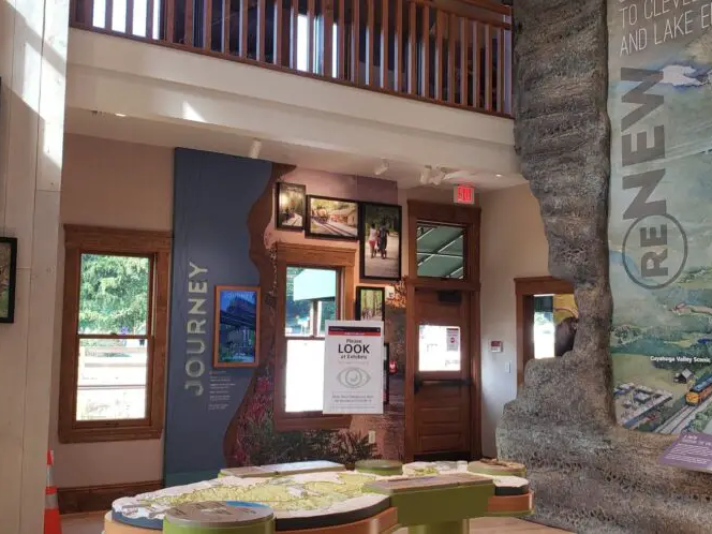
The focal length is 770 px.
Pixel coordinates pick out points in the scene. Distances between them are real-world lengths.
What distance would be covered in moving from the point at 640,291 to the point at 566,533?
203 centimetres

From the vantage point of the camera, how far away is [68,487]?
667cm

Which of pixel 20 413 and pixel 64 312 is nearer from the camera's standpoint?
pixel 20 413

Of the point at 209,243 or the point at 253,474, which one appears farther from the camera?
the point at 209,243

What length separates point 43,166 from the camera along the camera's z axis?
179 inches

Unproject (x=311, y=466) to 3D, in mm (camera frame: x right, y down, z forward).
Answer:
(-255, 1144, 4396)

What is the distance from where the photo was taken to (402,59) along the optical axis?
7373 millimetres

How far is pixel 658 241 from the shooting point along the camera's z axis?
19.4ft

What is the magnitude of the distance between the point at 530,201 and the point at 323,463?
5339mm

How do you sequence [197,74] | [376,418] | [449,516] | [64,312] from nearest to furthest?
[449,516], [197,74], [64,312], [376,418]

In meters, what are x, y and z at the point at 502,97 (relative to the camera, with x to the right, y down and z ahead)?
(1.42, -1.65, 7.50)

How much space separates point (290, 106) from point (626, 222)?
285 cm

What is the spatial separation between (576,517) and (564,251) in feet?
7.11

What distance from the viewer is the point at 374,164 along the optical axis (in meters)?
7.97

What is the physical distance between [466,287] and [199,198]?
11.9ft

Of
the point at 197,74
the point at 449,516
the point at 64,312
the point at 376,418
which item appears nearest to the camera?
the point at 449,516

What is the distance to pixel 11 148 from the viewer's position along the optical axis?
4.45 metres

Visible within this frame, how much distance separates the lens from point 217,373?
7.37 meters

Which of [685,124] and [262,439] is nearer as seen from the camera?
[685,124]

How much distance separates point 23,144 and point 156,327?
296cm

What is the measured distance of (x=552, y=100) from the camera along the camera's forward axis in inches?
270

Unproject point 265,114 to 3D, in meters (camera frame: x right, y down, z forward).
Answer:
(-0.71, -1.20, 6.03)

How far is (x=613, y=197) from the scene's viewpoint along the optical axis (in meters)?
6.30
